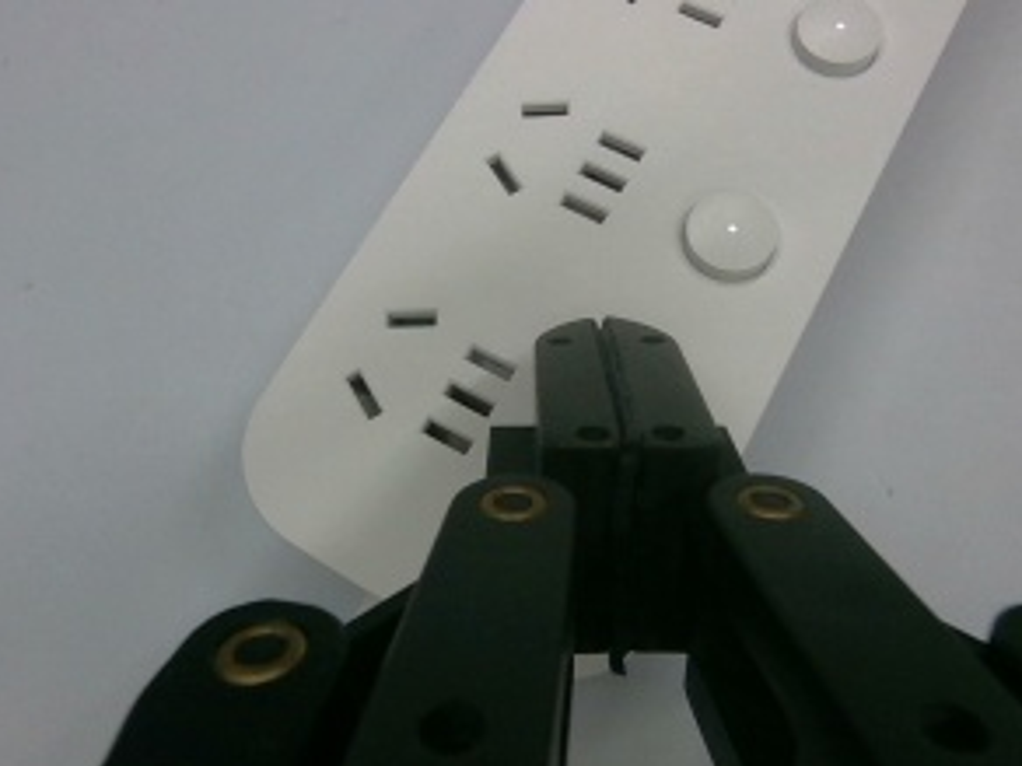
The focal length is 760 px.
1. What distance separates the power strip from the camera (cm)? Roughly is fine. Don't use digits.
thirteen centimetres
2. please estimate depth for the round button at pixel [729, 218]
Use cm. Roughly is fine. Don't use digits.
twelve centimetres
